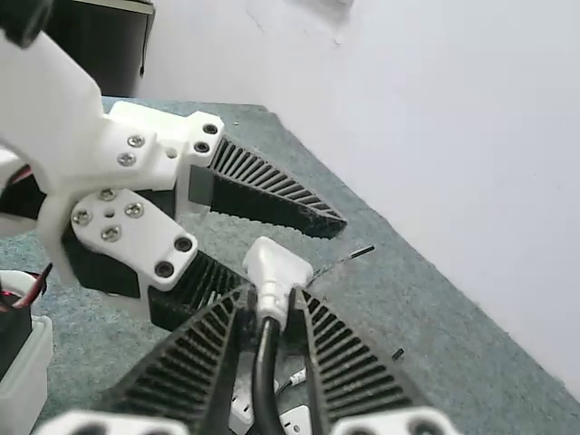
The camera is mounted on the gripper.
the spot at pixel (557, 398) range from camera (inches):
18
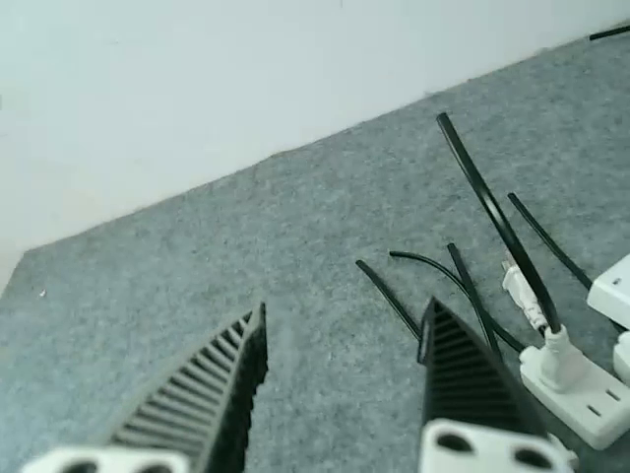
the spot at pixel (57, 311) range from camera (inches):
20
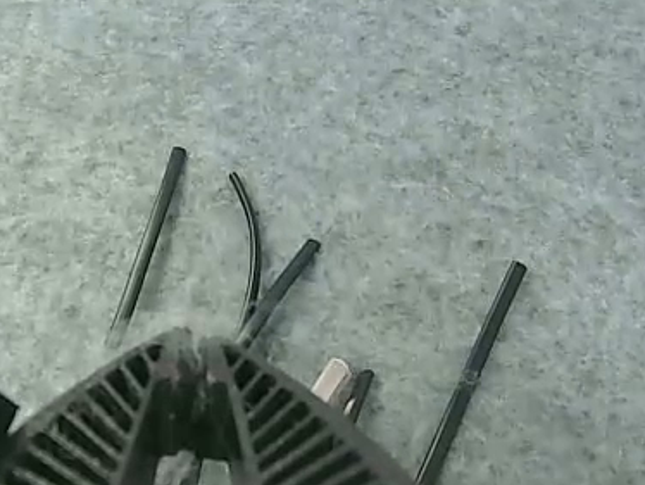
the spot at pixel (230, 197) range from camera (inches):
11
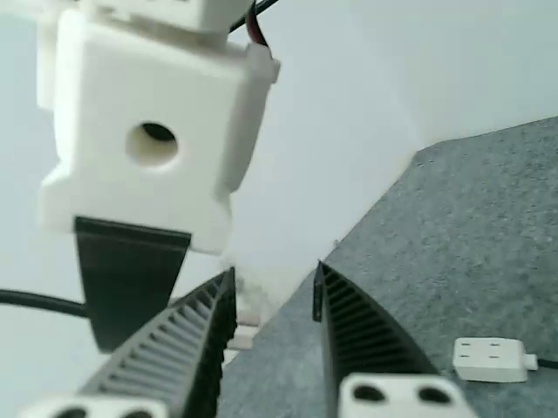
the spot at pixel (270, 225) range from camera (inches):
22
